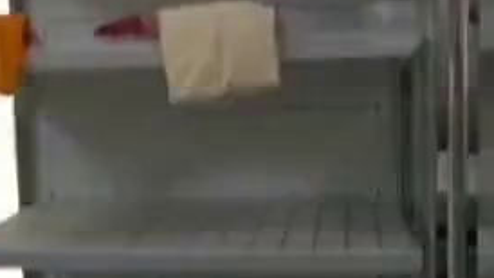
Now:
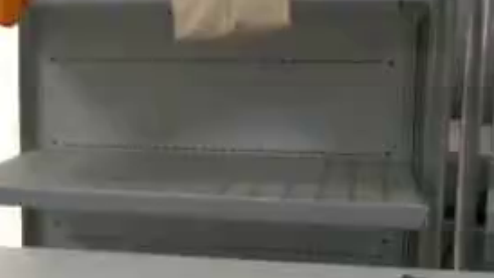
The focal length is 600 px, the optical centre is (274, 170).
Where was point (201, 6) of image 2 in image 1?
[193, 69]
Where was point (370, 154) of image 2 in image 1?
[362, 196]
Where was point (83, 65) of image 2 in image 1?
[79, 123]
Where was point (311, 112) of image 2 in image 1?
[302, 159]
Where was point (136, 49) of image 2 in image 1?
[129, 105]
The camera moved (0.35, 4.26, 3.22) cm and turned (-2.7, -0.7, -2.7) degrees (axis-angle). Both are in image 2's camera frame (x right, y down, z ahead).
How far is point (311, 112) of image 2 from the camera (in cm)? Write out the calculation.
Same point in image 1: (302, 159)
Lens distortion: small
With the camera's turn undone = (302, 159) rotated by (2.7, 0.7, 2.7) degrees = (311, 132)
Parallax in y = 132 − 112 = 20 px
Pixels from centre = 132 − 170 = -38 px
Depth = (focal length × move down − pixels from centre × move ahead) ÷ parallax = (600 × 4.26 − (-38) × 3.22) ÷ 20 = (2556 − (-122.36)) ÷ 20 = 2678.36 ÷ 20 = 133.9 cm
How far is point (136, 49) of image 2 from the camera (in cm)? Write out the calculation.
Same point in image 1: (129, 105)
Lens distortion: small
With the camera's turn undone = (129, 105) rotated by (2.7, 0.7, 2.7) degrees = (140, 70)
Parallax in y = 70 − 49 = 21 px
Pixels from centre = 70 − 170 = -100 px
Depth = (focal length × move down − pixels from centre × move ahead) ÷ parallax = (600 × 4.26 − (-100) × 3.22) ÷ 21 = (2556 − (-322)) ÷ 21 = 2878 ÷ 21 = 137.0 cm
